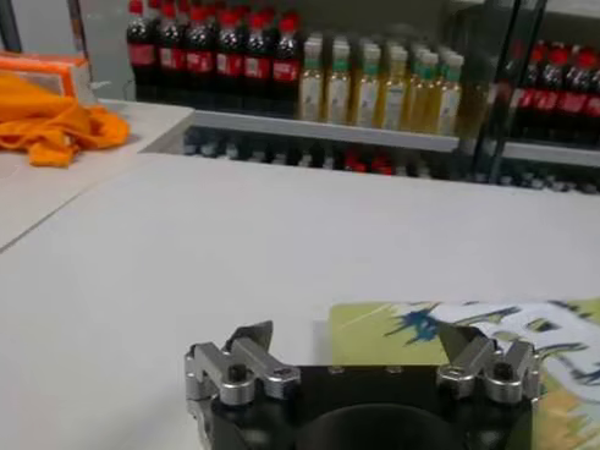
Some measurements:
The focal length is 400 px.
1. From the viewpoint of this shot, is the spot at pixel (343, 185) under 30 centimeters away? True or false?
false
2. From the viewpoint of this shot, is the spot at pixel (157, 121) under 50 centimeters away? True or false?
false
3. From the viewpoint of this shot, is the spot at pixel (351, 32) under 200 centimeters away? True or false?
true
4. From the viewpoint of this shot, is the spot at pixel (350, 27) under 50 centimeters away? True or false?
false
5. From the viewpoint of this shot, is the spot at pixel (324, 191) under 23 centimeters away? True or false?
false
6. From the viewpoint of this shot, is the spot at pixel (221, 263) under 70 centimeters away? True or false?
true
